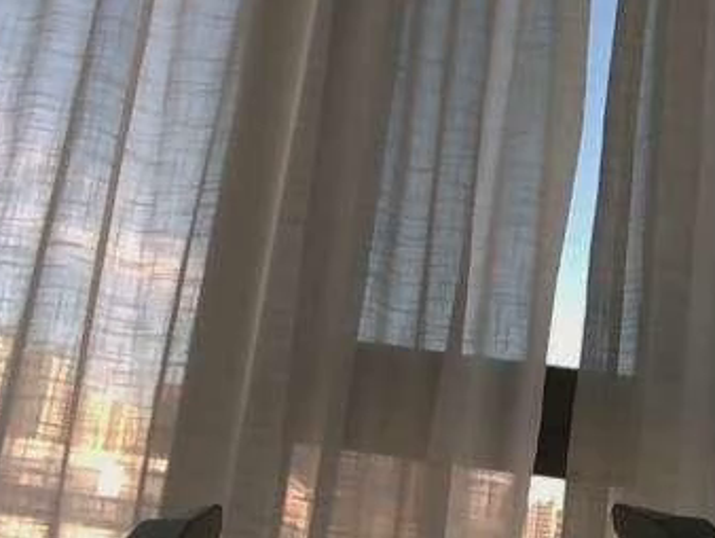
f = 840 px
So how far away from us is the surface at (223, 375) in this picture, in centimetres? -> 519.9
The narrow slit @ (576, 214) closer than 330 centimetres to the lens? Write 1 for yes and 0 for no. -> 0
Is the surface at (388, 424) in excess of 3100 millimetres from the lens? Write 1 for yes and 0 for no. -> 1
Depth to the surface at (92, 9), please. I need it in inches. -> 241.2
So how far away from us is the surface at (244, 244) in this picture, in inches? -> 215.6
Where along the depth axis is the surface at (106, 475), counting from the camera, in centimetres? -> 507.9
